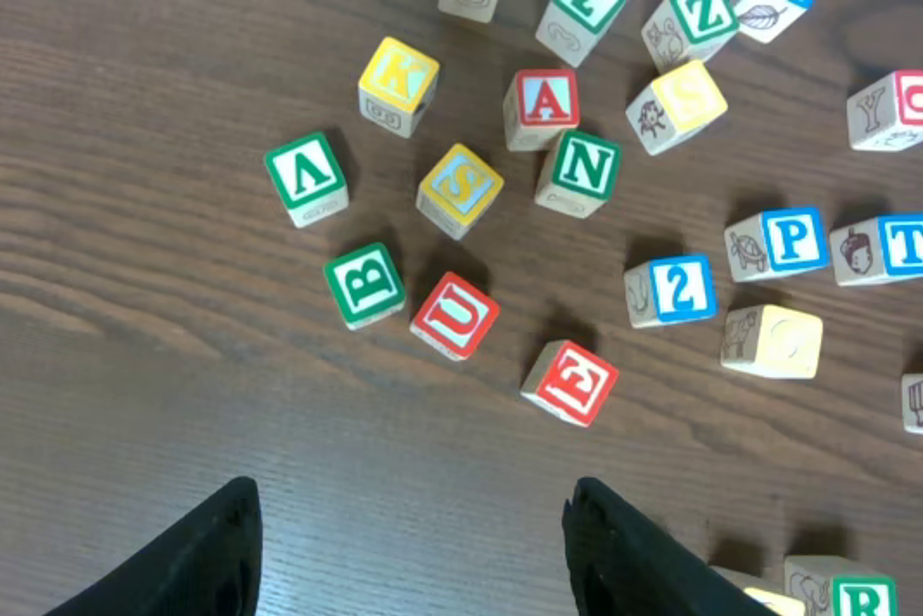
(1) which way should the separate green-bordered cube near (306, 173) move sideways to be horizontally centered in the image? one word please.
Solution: right
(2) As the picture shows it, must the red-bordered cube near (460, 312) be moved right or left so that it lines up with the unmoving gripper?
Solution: left
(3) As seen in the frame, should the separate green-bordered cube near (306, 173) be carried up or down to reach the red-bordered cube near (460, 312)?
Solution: down
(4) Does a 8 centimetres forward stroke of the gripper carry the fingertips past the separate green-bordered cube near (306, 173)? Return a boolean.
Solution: false
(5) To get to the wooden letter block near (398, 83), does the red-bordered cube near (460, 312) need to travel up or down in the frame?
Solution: up
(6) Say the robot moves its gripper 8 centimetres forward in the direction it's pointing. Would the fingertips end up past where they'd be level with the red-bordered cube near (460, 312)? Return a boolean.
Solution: false
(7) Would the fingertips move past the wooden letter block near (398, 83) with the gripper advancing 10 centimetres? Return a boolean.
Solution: false
